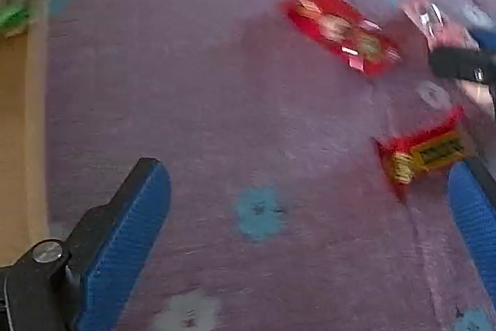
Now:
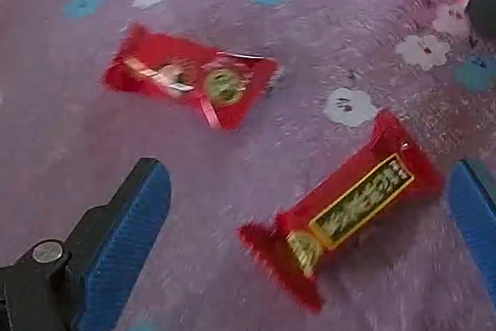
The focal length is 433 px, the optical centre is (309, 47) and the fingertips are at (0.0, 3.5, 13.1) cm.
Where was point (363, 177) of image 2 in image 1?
[441, 139]
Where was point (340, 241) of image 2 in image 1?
[427, 168]
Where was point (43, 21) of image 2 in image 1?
out of view
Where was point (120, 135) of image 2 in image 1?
[273, 51]
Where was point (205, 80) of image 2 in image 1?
[359, 38]
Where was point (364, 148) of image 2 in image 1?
[442, 123]
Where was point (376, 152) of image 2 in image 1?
[448, 128]
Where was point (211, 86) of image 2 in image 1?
[363, 44]
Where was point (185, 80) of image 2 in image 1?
[340, 32]
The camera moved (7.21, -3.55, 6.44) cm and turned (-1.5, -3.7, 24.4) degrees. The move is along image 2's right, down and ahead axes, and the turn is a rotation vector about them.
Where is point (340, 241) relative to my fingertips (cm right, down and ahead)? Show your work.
Same point in image 1: (427, 168)
Lens distortion: too large to triangulate
Depth ≈ 11.7 cm
Right of the camera ≈ 0.9 cm
Down from the camera ≈ 5.7 cm
From the fingertips = (right, down, depth) - fingertips = (0.9, 5.7, 11.7) - (0.0, 3.5, 13.1) = (0.9, 2.2, -1.4) cm
Is that point where the fingertips would close? maybe
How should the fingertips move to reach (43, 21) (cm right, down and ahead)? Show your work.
Same point in image 1: out of view, so can't triangulate
Depth ≈ 20.4 cm
Right of the camera ≈ -14.6 cm
Down from the camera ≈ -1.4 cm
From the fingertips = (right, down, depth) - fingertips = (-14.6, -1.4, 20.4) - (0.0, 3.5, 13.1) = (-14.6, -4.9, 7.3) cm
Is that point where the fingertips would close? no
